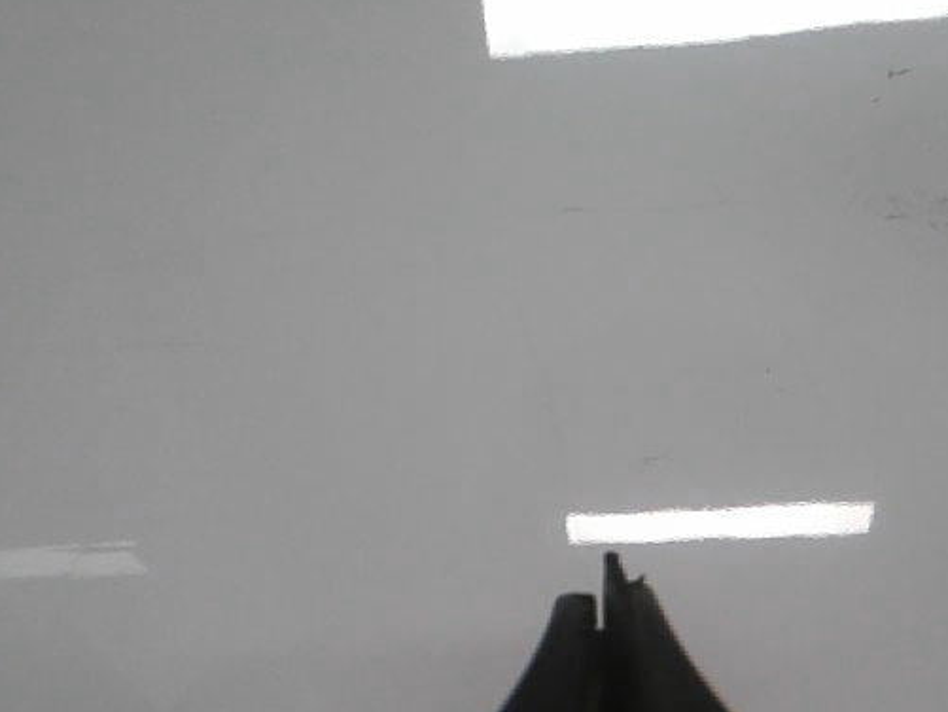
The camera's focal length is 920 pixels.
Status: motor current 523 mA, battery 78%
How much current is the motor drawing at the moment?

523 mA

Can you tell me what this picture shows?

It shows a smooth, glossy grey surface with a few scuffs and bright white reflections, and a black gripper reaching in from the bottom.

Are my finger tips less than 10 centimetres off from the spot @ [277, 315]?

nope

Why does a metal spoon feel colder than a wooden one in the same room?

Metal conducts heat away from your hand faster than wood does, so it feels colder.

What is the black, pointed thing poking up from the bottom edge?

It looks like the dark jaws of the gripper, with the tips close together.

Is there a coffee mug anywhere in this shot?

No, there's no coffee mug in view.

